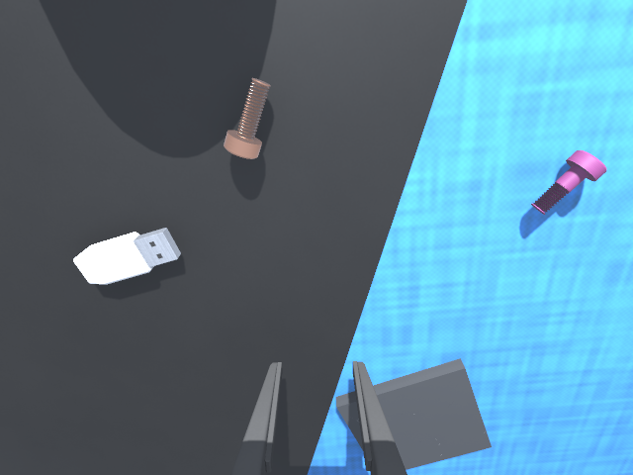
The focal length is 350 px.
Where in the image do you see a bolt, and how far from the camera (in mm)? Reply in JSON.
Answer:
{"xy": [248, 124], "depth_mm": 109}

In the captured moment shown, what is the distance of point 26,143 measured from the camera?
119mm

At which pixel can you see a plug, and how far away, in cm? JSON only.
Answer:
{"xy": [127, 256], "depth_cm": 13.0}

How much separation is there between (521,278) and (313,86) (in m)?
0.114

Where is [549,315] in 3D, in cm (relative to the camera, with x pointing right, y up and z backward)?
(10.3, -3.4, -15.6)

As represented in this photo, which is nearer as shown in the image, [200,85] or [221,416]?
[200,85]

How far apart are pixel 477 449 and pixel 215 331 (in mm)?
153

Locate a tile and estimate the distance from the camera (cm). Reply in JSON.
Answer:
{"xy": [426, 415], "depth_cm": 17.6}

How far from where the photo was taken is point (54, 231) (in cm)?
13.3

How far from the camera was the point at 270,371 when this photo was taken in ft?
0.463

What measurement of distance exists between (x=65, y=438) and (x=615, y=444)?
0.302 metres

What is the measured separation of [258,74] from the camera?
0.362 ft

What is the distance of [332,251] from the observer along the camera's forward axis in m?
0.139

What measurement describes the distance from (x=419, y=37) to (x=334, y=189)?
0.177ft

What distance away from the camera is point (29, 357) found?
162 mm

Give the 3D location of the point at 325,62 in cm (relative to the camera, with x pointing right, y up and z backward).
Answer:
(0.3, 5.4, -10.9)

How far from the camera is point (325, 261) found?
0.141m

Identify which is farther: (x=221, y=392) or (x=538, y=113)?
(x=221, y=392)

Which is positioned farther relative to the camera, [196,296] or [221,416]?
[221,416]

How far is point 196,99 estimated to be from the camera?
11.3 cm
